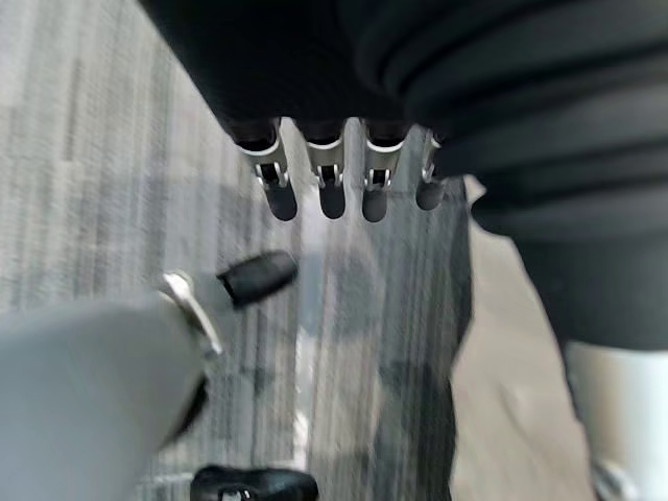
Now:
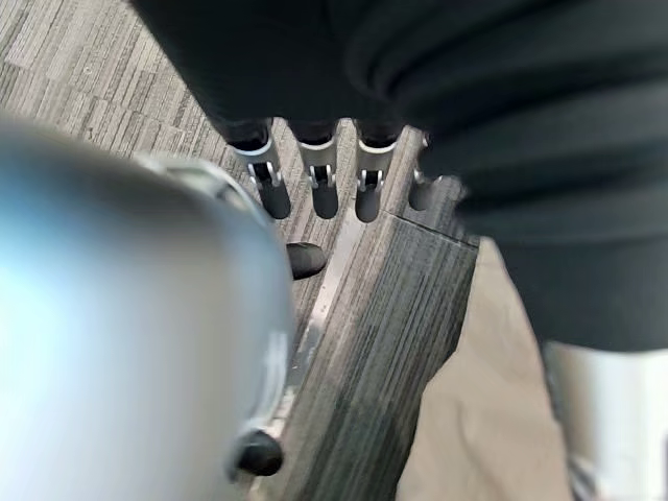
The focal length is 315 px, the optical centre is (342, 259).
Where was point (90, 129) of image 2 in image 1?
out of view
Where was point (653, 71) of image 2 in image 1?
on the gripper
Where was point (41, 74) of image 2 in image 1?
out of view
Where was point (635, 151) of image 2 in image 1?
on the gripper
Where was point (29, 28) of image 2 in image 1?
out of view
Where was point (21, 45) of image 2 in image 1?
out of view
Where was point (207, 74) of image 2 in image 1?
on the gripper
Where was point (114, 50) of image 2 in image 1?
out of view
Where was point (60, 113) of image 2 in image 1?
out of view
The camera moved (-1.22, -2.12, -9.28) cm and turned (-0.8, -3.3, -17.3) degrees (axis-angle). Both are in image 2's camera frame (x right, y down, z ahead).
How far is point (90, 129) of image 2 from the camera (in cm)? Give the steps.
Same point in image 1: out of view, so can't triangulate
Depth by eye ≈ 59.0 cm
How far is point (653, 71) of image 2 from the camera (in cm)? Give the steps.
Same point in image 1: it moves with the camera, so can't triangulate
Depth by eye ≈ 4.0 cm
